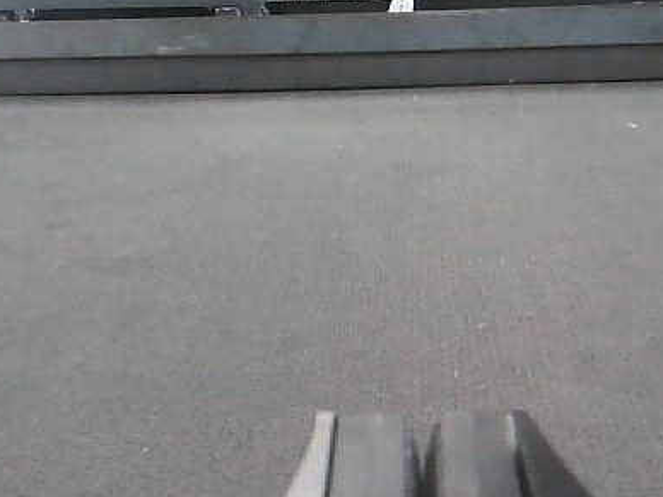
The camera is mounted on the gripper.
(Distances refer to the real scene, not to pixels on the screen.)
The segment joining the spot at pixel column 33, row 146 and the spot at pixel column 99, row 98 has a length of 0.182 meters.
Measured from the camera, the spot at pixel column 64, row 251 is 0.574 meters away.
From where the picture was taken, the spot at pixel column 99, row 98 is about 0.968 meters away.
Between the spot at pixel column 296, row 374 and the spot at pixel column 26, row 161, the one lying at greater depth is the spot at pixel column 26, row 161.
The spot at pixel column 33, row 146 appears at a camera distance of 0.802 meters.
